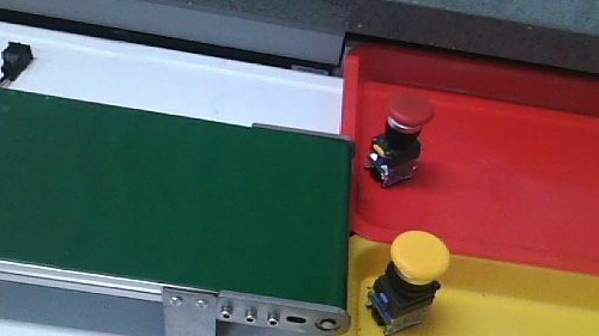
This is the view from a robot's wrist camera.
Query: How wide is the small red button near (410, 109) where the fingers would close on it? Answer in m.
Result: 0.035 m.
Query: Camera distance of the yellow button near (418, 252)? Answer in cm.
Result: 37.4 cm.
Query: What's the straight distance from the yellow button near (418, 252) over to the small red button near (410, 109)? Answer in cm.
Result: 14.1 cm.
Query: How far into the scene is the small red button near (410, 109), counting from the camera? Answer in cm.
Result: 46.2 cm.
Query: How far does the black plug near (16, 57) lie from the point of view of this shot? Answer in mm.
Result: 552 mm.
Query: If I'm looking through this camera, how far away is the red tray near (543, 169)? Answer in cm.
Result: 54.7 cm.
